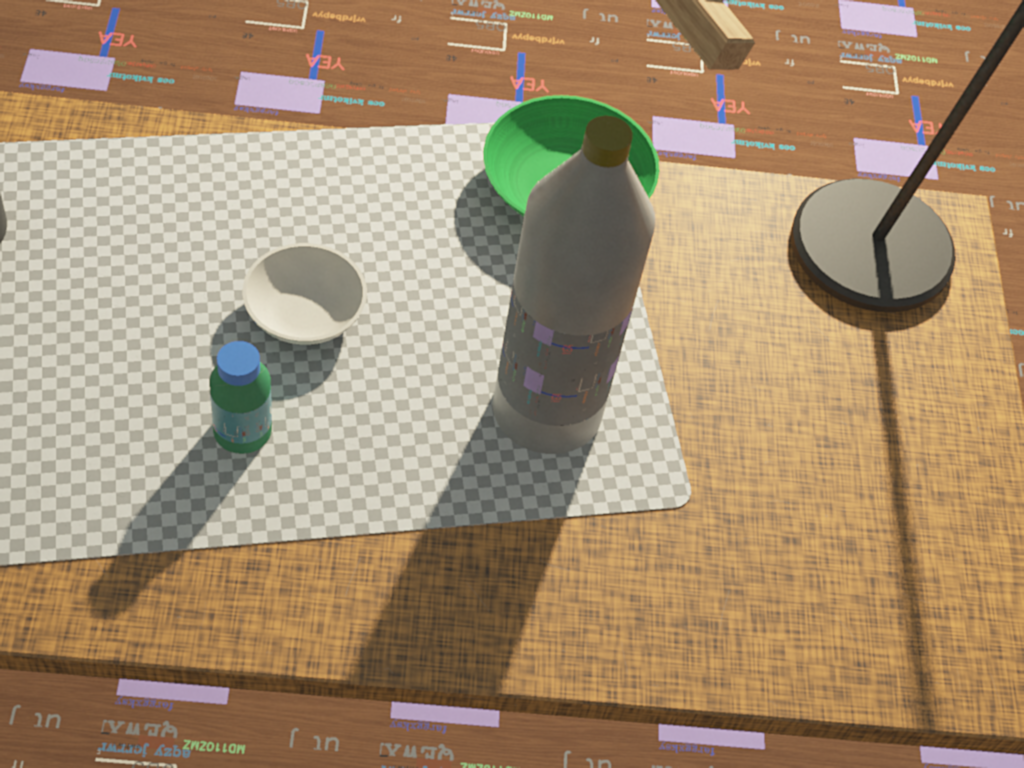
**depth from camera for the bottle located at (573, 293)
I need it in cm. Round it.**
about 107 centimetres

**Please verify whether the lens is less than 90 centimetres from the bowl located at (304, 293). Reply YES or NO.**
NO

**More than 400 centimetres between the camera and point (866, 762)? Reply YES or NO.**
NO

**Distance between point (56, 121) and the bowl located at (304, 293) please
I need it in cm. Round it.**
about 29 centimetres

